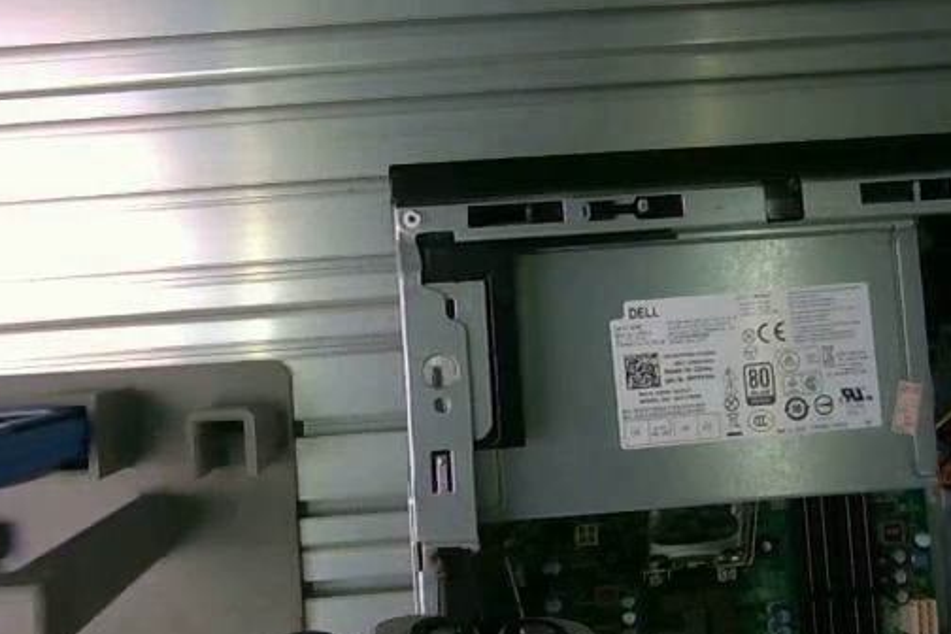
(1) Suppose the power supply was accidentally set down in the grey fixture's spot. To return it, should it go right or left in this view? Return JSON.
Solution: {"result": "right"}
(2) Would it be wrong to deny that the power supply is to the left of the grey fixture, from the camera's perspective? Return JSON.
Solution: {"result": "no"}
(3) For which would a laser rangefinder at the camera measure a longer light flight time: the power supply or the grey fixture? Return JSON.
Solution: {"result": "the grey fixture"}
